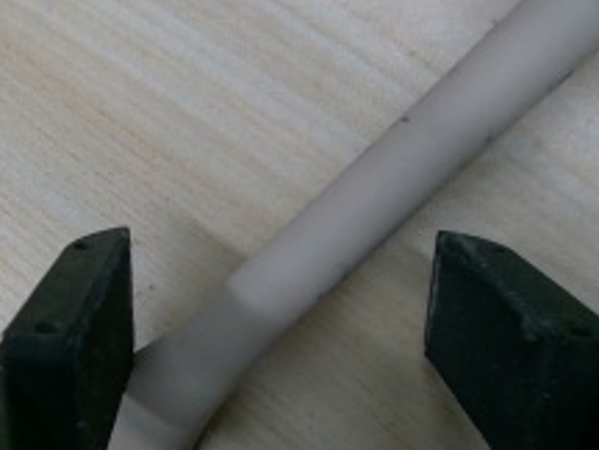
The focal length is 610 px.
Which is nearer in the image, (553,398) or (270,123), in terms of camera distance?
(553,398)

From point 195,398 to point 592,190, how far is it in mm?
79

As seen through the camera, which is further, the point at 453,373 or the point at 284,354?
the point at 284,354

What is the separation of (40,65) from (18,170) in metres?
0.023

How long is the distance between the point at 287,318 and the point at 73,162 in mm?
54

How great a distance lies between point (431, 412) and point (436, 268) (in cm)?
3.4

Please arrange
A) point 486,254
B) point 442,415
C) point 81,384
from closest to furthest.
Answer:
point 81,384
point 486,254
point 442,415

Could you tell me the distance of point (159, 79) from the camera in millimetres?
120

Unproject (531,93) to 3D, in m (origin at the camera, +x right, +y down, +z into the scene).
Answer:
(0.040, -0.023, 0.111)

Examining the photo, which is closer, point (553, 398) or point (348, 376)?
point (553, 398)

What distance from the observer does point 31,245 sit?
0.117 metres

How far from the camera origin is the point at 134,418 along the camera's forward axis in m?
0.093

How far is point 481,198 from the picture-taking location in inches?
4.51

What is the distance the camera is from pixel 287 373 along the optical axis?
113 millimetres

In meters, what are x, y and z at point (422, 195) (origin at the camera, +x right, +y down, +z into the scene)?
(0.021, -0.005, 0.109)

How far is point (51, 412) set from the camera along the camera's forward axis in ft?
0.207

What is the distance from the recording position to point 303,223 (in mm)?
108

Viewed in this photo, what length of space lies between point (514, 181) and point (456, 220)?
0.49 inches

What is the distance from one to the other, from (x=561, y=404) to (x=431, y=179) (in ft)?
0.159

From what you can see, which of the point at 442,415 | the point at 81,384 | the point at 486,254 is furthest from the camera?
the point at 442,415

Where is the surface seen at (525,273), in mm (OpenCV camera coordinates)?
(29, 6, 81)

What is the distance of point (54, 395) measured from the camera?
6.3cm

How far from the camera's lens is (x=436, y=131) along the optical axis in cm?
10.8
